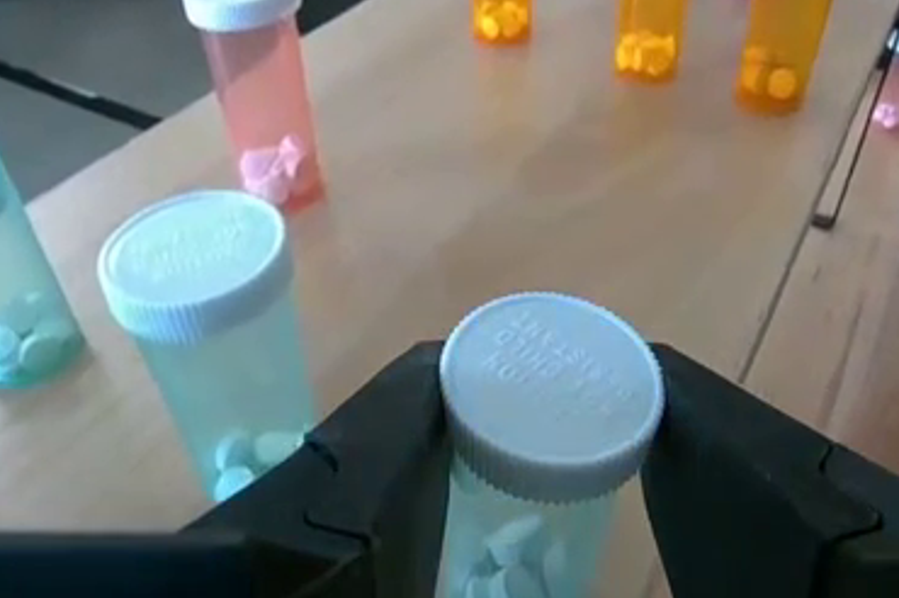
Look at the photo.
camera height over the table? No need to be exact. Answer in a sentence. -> The camera is 13 cm above the table.
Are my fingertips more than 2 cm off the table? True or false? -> true
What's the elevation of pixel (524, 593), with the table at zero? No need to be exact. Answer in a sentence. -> Measured up from the table, pixel (524, 593) is at 2 cm.
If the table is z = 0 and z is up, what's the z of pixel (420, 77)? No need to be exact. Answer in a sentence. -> Pixel (420, 77) is 0 cm above the table.
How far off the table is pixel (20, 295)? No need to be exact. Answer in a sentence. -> Pixel (20, 295) is 2 cm above the table.
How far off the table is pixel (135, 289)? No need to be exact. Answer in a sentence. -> Relative to the table, the height of pixel (135, 289) is 6 cm.
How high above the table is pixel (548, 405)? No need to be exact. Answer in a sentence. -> Relative to the table, the height of pixel (548, 405) is 6 cm.
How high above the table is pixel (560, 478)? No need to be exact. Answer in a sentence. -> Pixel (560, 478) is 6 cm above the table.
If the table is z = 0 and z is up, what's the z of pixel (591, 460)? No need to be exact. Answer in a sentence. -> Relative to the table, the height of pixel (591, 460) is 6 cm.
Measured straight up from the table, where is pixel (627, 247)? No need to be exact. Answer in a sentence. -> Pixel (627, 247) is 0 cm above the table.
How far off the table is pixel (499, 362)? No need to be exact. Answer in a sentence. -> Relative to the table, the height of pixel (499, 362) is 6 cm.
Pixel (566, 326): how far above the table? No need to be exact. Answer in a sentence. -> Measured up from the table, pixel (566, 326) is at 6 cm.
